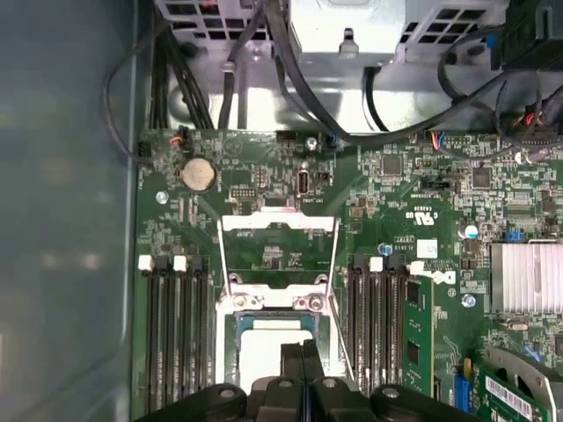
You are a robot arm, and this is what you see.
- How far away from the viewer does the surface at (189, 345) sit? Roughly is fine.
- 21 centimeters.
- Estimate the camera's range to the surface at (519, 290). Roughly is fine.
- 21 centimeters.
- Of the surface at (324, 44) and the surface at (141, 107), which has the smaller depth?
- The surface at (324, 44).
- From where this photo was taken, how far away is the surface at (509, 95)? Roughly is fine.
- 23 centimeters.
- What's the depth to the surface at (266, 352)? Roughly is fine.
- 21 centimeters.
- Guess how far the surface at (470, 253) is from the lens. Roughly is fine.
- 22 centimeters.
